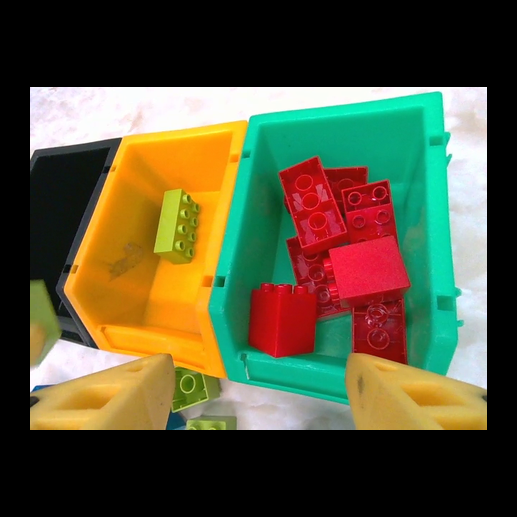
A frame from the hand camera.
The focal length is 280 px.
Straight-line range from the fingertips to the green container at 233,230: 9.6 centimetres.
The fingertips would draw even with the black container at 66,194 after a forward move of 24.6 centimetres.
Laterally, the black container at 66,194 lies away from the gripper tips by 21.6 centimetres left.
